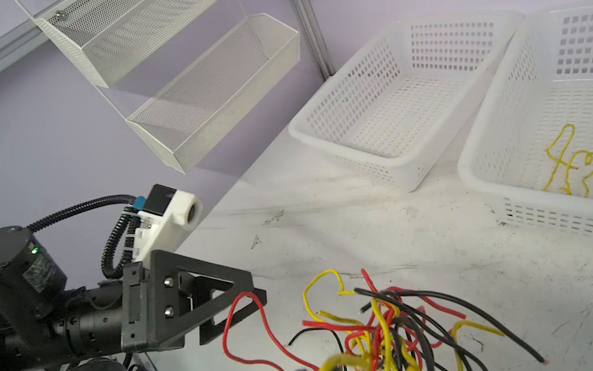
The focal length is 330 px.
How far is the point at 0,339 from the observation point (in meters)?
0.260

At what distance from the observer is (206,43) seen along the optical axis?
67.2cm

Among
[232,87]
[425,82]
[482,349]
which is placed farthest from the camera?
[232,87]

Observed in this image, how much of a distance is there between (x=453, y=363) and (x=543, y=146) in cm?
31.2

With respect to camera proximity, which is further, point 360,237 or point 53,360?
point 360,237

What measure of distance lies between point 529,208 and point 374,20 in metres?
0.535

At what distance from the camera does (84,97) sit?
56.6cm

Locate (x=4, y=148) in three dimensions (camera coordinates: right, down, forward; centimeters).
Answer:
(-43.5, -5.1, 51.5)

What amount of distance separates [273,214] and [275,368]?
0.265 meters

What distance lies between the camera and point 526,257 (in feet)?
1.200

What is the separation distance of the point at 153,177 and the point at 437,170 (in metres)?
0.533

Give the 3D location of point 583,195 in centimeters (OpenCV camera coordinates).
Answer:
(34.8, 1.2, 37.4)

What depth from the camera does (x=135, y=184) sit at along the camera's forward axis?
0.650m

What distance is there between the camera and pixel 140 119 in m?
0.609

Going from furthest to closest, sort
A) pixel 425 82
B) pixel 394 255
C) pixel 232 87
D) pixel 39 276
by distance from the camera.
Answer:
1. pixel 232 87
2. pixel 425 82
3. pixel 394 255
4. pixel 39 276

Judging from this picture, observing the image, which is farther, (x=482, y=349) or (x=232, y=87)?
(x=232, y=87)

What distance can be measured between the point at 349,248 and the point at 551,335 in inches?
10.10

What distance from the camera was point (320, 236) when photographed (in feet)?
1.737

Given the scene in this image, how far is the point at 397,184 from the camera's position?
0.488 m

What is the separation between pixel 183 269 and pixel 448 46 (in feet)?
1.983

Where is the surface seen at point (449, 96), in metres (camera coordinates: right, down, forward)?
(0.288, -0.154, 0.599)

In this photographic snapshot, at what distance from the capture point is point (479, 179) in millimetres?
370
